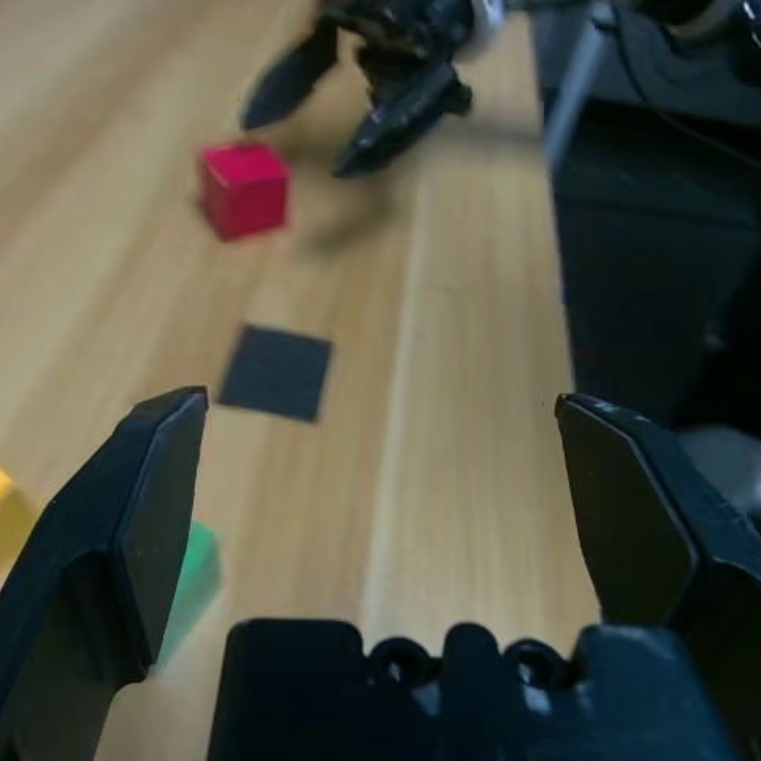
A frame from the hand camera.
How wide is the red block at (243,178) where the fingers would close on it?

4.9 centimeters.

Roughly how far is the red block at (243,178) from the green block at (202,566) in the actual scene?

21.7 centimeters.

